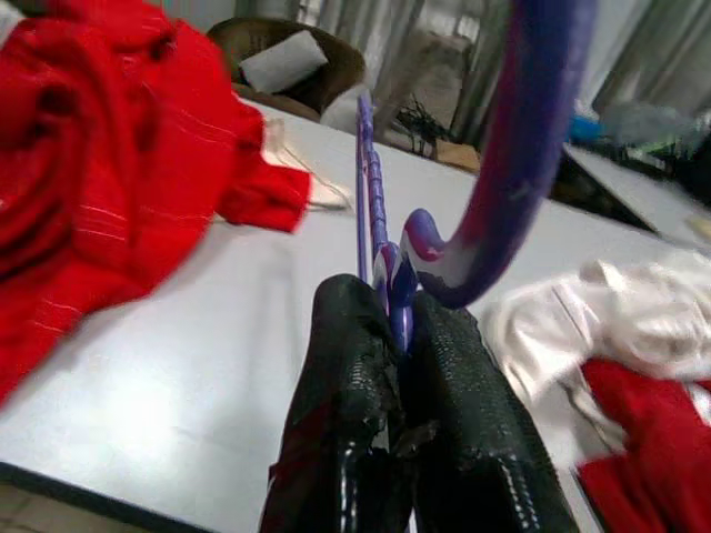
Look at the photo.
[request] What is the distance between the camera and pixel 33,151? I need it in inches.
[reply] 11.1 in.
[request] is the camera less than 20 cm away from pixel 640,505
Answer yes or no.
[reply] No.
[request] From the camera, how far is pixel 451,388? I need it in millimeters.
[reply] 62 mm.
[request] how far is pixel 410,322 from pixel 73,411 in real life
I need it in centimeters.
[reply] 21.8 cm.
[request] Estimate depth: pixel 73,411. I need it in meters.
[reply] 0.225 m.
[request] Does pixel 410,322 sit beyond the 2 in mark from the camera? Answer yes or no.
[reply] Yes.
